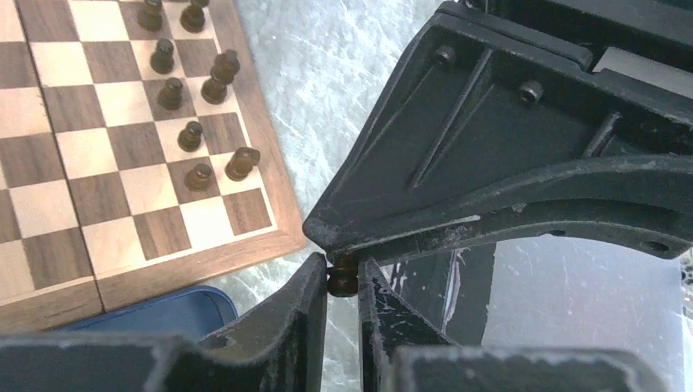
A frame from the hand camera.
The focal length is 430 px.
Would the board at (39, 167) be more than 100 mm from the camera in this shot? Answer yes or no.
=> Yes
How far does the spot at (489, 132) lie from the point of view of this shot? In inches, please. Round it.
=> Approximately 5 in
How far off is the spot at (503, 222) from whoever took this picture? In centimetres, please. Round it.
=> Approximately 15 cm
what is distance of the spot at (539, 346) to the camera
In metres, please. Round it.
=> Approximately 0.45 m
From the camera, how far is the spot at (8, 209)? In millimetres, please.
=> Approximately 253 mm
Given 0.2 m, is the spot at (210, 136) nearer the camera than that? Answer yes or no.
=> No
